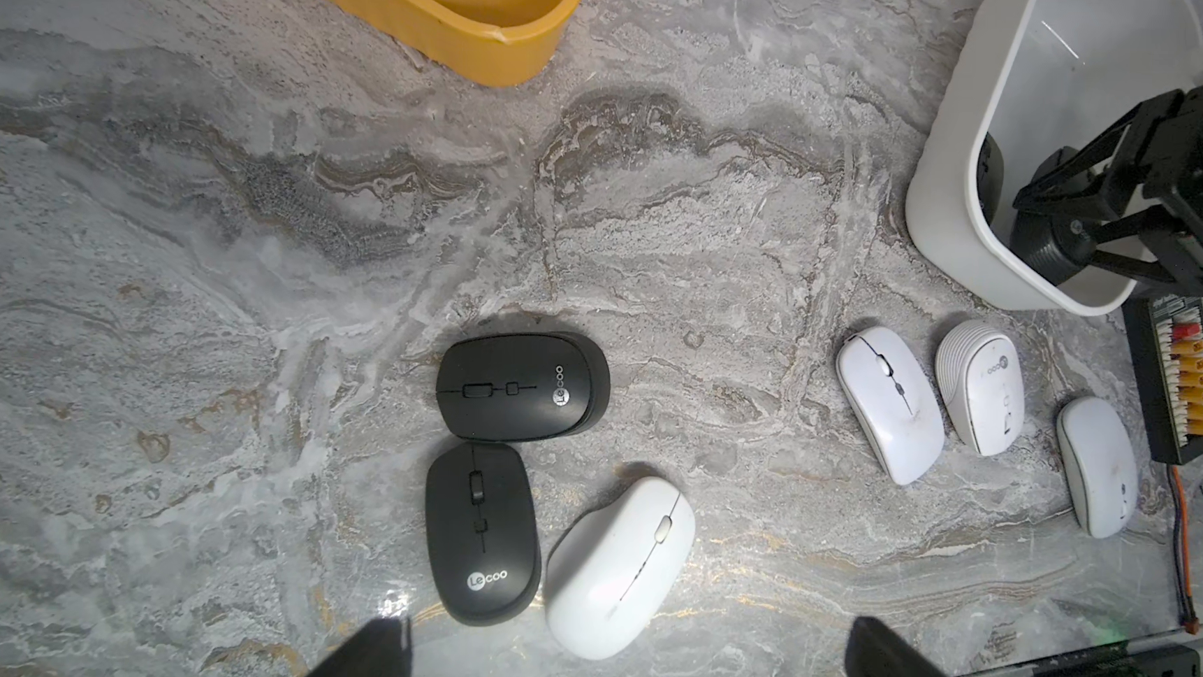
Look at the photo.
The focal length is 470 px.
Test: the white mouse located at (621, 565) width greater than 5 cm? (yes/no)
yes
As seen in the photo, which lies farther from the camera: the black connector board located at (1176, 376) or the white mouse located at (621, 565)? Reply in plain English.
The more distant is the black connector board.
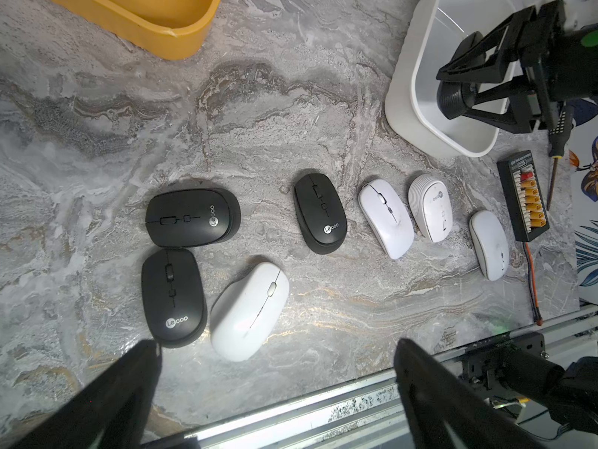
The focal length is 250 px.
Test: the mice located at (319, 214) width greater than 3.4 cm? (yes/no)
yes
